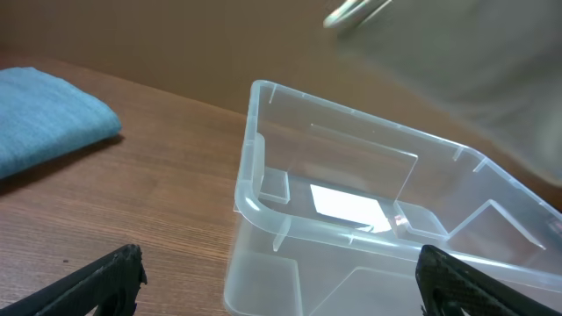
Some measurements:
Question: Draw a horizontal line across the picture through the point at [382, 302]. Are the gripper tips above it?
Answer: yes

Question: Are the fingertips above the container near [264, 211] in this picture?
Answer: no

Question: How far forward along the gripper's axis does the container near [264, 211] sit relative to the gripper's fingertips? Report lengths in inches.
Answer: approximately 2.7 in

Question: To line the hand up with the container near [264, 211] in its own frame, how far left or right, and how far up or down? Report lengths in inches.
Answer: 0.4 in to the left, 1.2 in down

